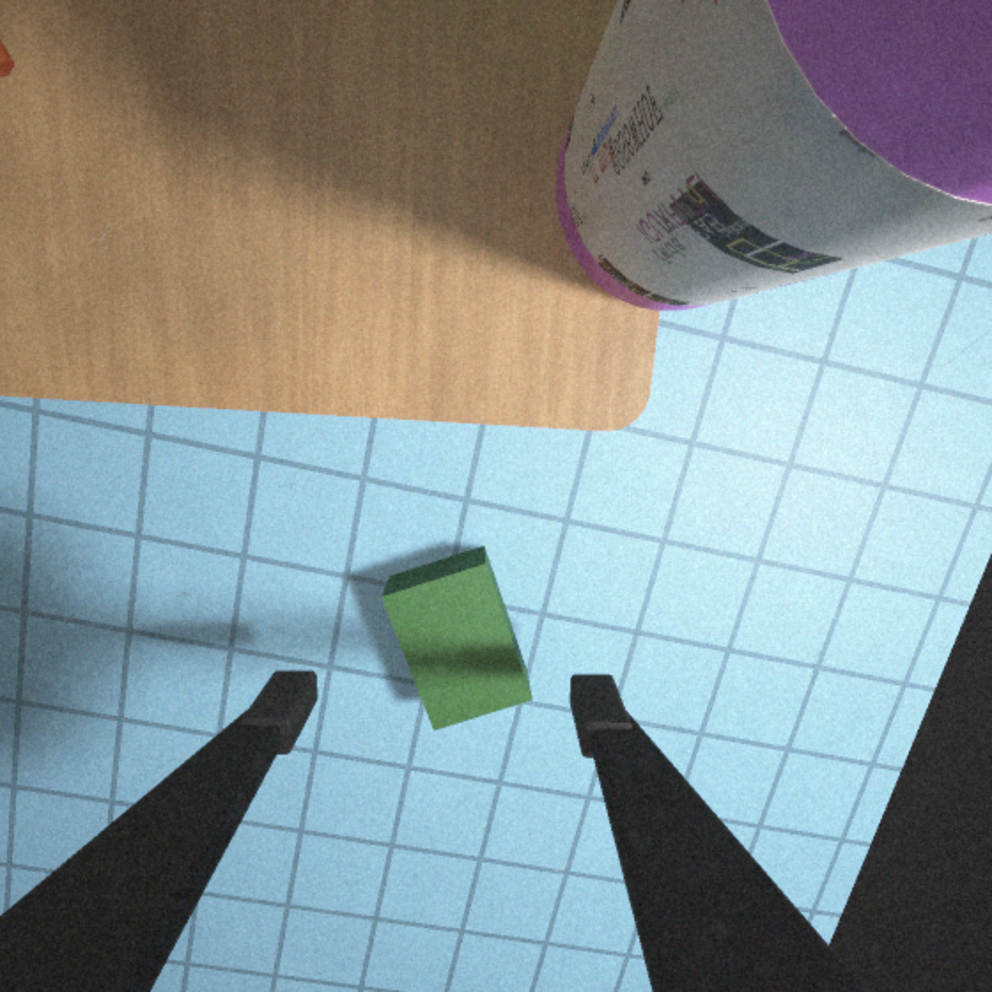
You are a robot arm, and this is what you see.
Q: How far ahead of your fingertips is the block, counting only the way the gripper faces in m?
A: 0.014
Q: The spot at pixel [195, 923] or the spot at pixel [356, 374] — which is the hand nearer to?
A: spot at pixel [356, 374]
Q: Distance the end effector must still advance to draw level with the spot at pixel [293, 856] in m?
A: 0.027
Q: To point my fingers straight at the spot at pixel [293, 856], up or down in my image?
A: down
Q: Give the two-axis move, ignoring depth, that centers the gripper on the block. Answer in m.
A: 0.003 to the right; 0.006 up
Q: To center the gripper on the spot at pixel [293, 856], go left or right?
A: left
